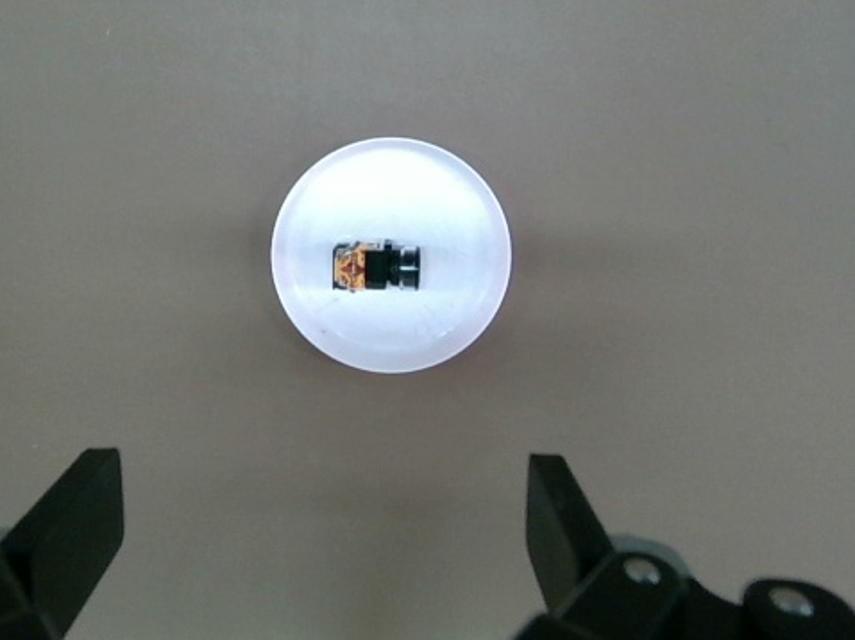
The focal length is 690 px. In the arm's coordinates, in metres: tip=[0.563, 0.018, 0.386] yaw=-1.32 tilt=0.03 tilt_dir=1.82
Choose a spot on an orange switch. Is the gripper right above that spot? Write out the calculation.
Orange switch: pixel (374, 267)
Going straight down, the gripper lands at: (374, 239)
Error right in the picture ≈ 0.001 m
Error up in the picture ≈ -0.018 m
Picture right, in the arm's axes = (cos(yaw), sin(yaw)) = (cos(-1.32), sin(-1.32)) = (0.248, -0.969)
Picture up, in the arm's axes = (-sin(yaw), cos(yaw)) = (0.969, 0.248)
Move = error right × picture right + error up × picture up = 0.001 × (0.248, -0.969) + (-0.018) × (0.969, 0.248) = (-0.017, -0.005) m
Target = tip + move = (0.563, 0.018) + (-0.017, -0.005) = (0.546, 0.013) m
Distance to move = √((-0.017)² + (-0.005)²) = 0.018 m
Lined up (within 0.02 m)? 0.018 < 0.02, so yes
